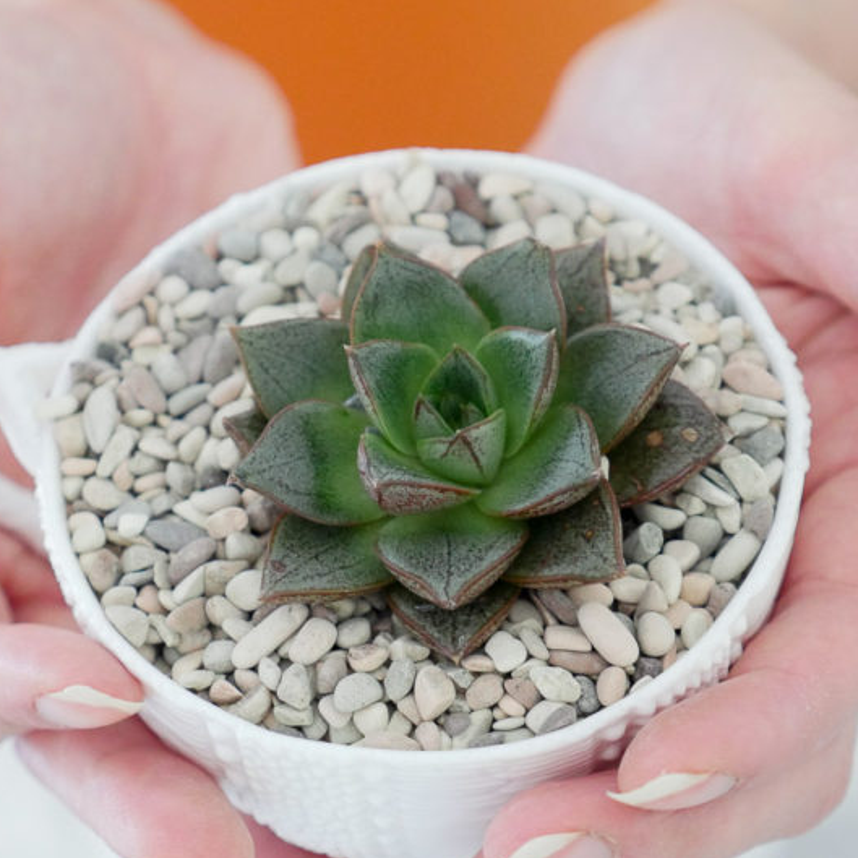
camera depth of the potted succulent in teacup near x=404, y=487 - 0.331 m
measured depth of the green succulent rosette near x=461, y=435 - 0.331 m
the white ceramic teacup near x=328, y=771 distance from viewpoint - 0.329 m
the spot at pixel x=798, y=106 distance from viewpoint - 0.384 m
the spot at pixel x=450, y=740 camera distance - 0.331 m
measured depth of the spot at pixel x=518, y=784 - 0.333 m
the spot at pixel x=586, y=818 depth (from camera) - 0.325 m
